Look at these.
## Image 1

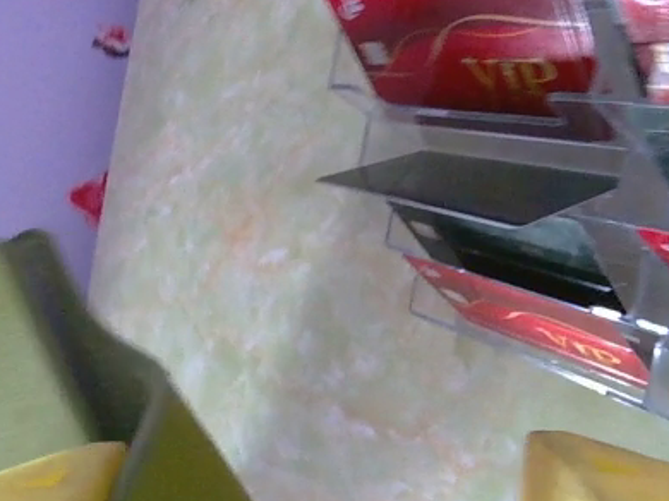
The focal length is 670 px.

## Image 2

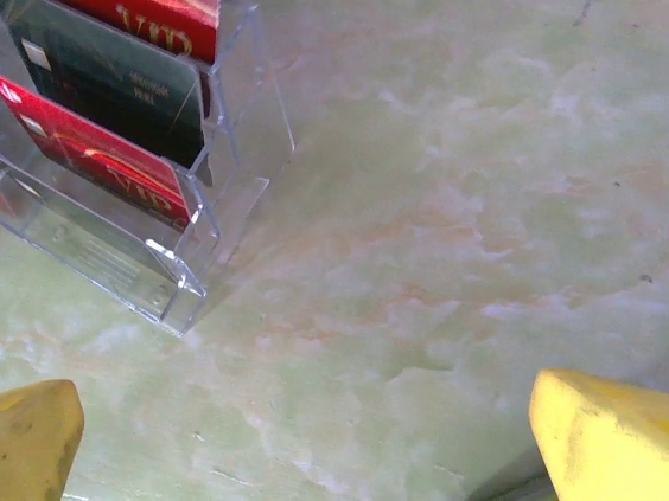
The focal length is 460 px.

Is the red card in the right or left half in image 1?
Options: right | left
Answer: right
